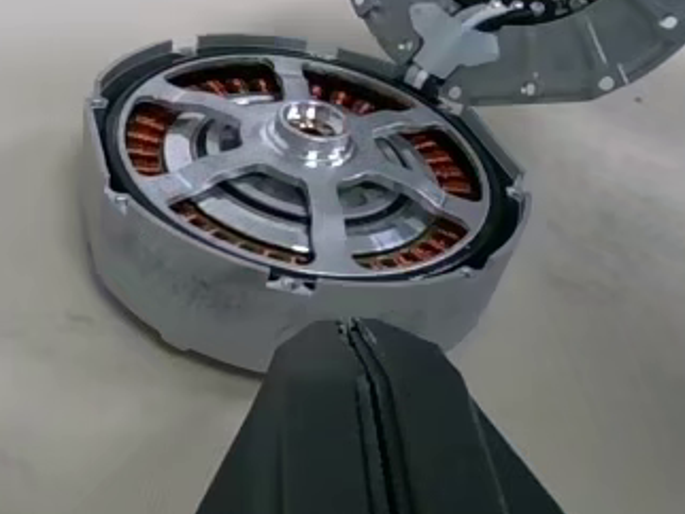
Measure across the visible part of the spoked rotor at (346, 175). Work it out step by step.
True size ≈ 7.6 cm
Endpoints: (120, 120), (488, 211)
Size in pixels = √((488 − 120)² + (211 − 120)²) = 379 px
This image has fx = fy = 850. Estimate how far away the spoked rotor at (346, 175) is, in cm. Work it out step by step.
Depth = focal length × true size / size in pixels = 850 × 7.6 / 379 = 17.0 cm
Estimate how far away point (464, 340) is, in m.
0.172
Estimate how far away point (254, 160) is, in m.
0.164
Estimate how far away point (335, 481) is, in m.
0.065
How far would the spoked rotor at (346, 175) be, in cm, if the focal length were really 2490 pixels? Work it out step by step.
Depth = focal length × true size / size in pixels = 2490 × 7.6 / 379 = 49.9 cm
